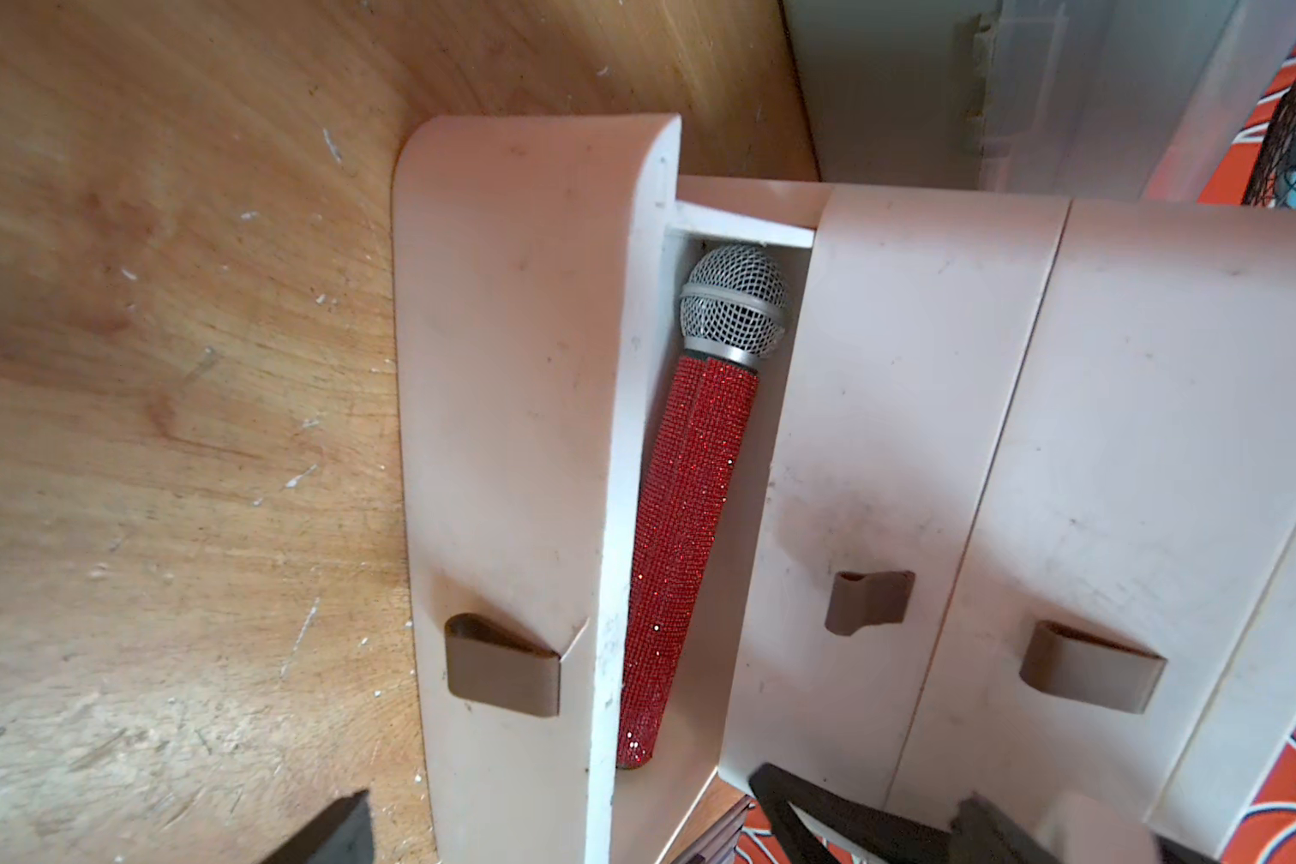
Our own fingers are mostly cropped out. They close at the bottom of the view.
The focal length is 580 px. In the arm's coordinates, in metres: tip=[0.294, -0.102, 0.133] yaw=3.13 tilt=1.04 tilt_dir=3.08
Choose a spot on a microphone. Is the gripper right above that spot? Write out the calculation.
Microphone: at (733, 297)
Where the gripper would land: (253, 591)
Offset right in the image ≈ 0.175 m
Offset up in the image ≈ 0.042 m
Image right, in the arm's axes = (cos(yaw), sin(yaw)) = (cos(3.13), sin(3.13)) = (-1.000, 0.012)
Image up, in the arm's axes = (-sin(yaw), cos(yaw)) = (-0.012, -1.000)
Move = offset right × image right + offset up × image up = 0.175 × (-1.000, 0.012) + 0.042 × (-0.012, -1.000) = (-0.176, -0.040) m
New position = tip + move = (0.294, -0.102) + (-0.176, -0.040) = (0.118, -0.142) m
Distance to move = √((-0.176)² + (-0.040)²) = 0.180 m
Lined up (within 0.02 m)? 0.180 ≥ 0.02, so no
